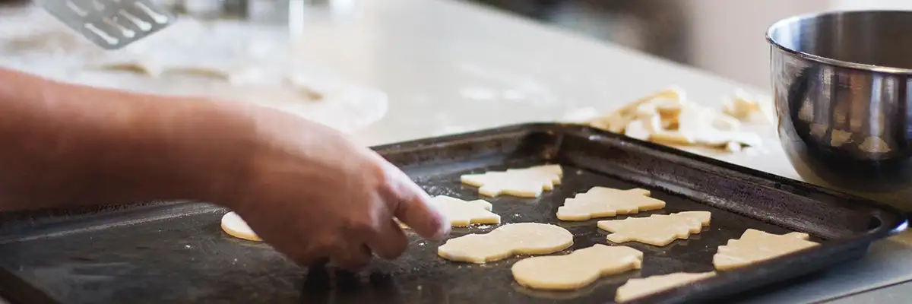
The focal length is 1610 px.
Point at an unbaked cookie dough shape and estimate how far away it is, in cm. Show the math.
Position in the image: (575, 267)
Endpoints: (514, 277), (642, 255)
Span in the image = sqrt((642 - 514)^2 + (277 - 255)^2) = 130 px
Physical span ≈ 8.0 cm
Distance from the camera = focal length * physical span / span in the image = 1610 * 8.0 / 130 = 99.1 cm
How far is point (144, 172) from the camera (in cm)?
87.6
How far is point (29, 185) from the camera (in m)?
0.87
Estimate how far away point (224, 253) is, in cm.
101.7
